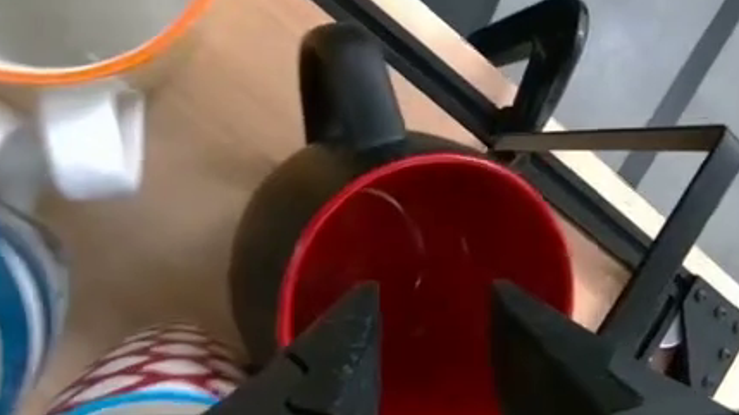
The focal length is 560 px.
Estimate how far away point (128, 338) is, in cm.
22.9
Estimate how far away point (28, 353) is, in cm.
13.3
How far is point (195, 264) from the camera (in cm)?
23.5
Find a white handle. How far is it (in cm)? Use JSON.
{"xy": [92, 114], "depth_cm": 13.5}
